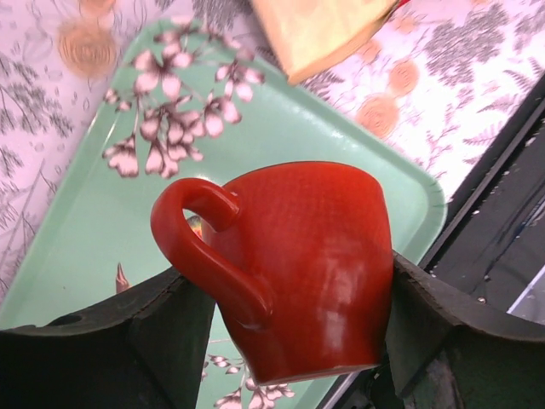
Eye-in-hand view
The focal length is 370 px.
depth of the point at <420, 21> relative to the point at <481, 374>, how much more
=> 244 millimetres.
Compared with the point at <407, 75>, is the red mug at <306, 265> closer to the camera?
=> Yep.
Is the point at <266, 158> more in the foreground than the point at <323, 347>?
=> Nope.
